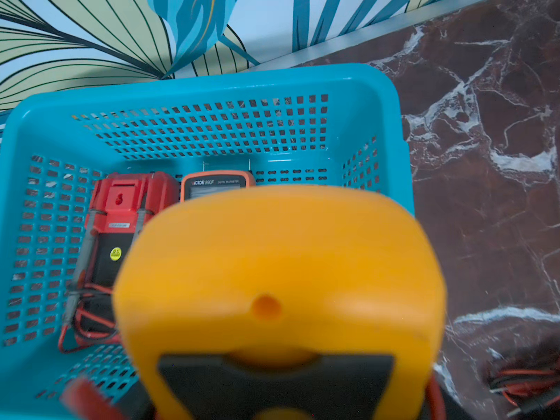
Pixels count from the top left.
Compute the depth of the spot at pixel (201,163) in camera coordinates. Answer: 0.298 m
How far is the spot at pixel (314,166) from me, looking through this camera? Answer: 0.283 m
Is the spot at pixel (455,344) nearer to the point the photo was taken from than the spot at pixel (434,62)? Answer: yep
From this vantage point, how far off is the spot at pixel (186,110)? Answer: 0.225 m
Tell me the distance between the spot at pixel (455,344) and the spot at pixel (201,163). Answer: 0.340 m
